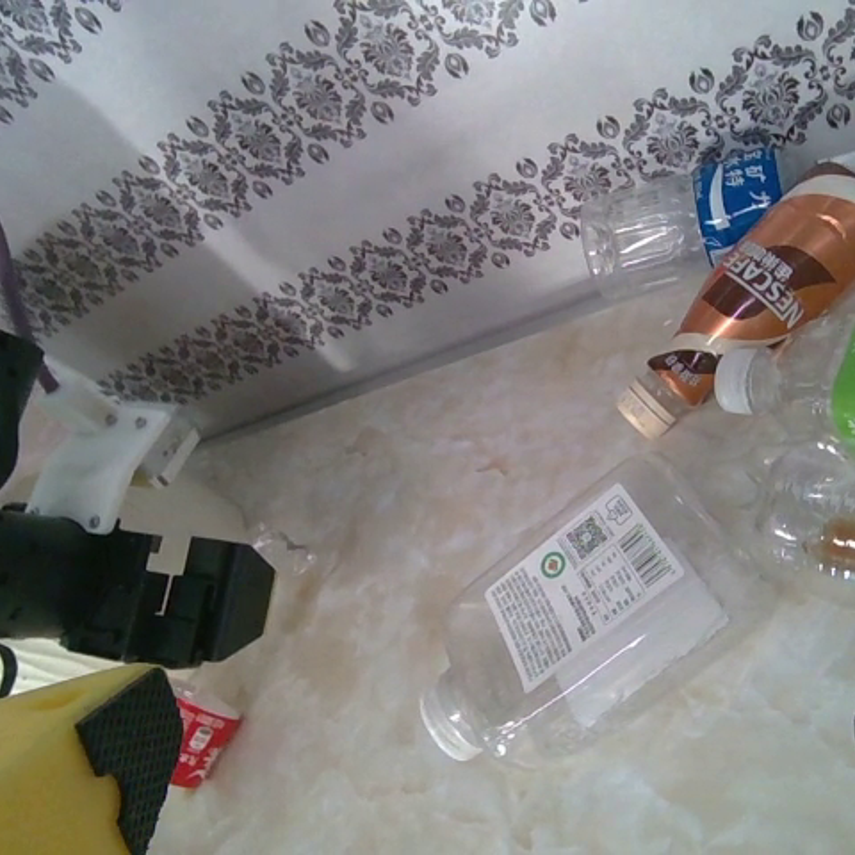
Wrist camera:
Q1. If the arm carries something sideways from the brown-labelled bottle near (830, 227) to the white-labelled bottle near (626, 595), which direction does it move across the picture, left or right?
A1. left

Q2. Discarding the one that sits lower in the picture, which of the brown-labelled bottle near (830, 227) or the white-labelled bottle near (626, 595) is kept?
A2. the brown-labelled bottle

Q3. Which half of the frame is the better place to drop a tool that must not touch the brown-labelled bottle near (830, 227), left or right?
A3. left

